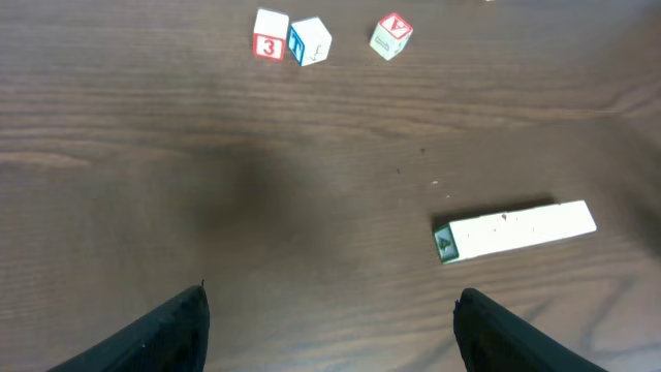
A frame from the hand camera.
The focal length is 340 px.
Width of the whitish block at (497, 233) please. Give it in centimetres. 3.1
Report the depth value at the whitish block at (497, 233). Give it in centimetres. 28.2
